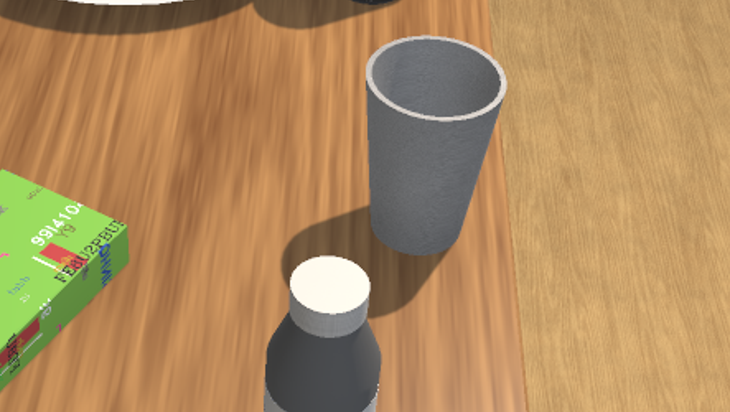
Q1. Estimate, in the real 3D scene, the distance from the point at (340, 65) to the cup at (427, 149).
[A] 195 mm
[B] 812 mm
[C] 95 mm
[D] 398 mm
A1. A

Q2. What depth does the camera see the cup at (427, 149) at?
[A] 648 mm
[B] 1241 mm
A2. A

Q3. Depth check: which is nearer the camera, the point at (707, 55) or the point at (7, 185)?
[A] the point at (707, 55)
[B] the point at (7, 185)
A3. B

Q4. Less than 1000 mm between the lens and the point at (725, 210)?
[A] No
[B] Yes
A4. A

Q5. Find the distance between the point at (276, 249) and the camera.
[A] 480 mm
[B] 703 mm
A5. B

